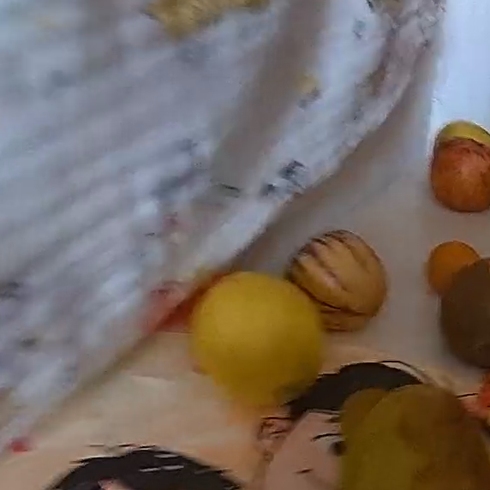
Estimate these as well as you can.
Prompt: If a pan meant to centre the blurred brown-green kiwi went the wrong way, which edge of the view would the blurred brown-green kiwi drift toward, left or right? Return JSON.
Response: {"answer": "right"}

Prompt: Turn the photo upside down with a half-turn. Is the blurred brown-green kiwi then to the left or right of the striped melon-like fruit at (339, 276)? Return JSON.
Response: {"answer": "left"}

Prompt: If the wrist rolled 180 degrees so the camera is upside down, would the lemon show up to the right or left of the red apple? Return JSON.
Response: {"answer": "right"}

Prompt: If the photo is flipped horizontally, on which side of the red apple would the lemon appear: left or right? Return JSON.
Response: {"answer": "right"}

